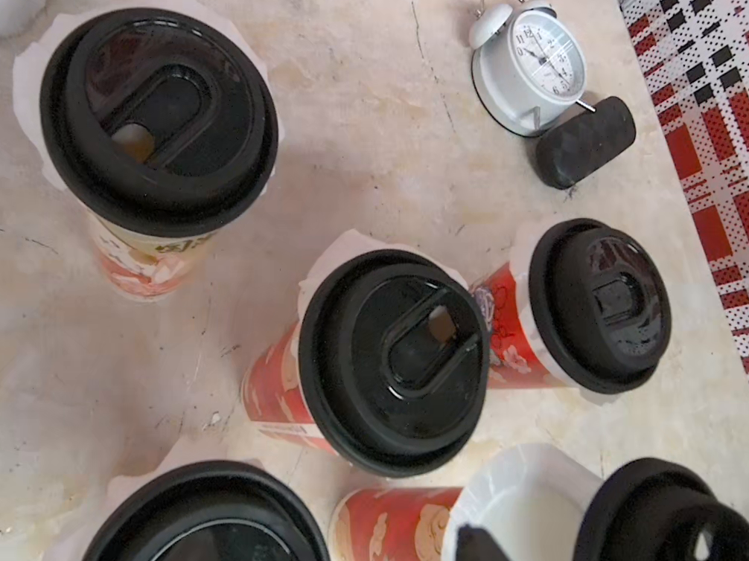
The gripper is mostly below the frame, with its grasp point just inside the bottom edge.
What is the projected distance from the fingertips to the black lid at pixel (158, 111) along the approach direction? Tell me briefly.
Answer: Roughly 5.1 inches ahead of the tips.
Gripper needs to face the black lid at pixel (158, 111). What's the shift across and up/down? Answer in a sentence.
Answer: That's 2.6 inches to the left and 2.1 inches up.
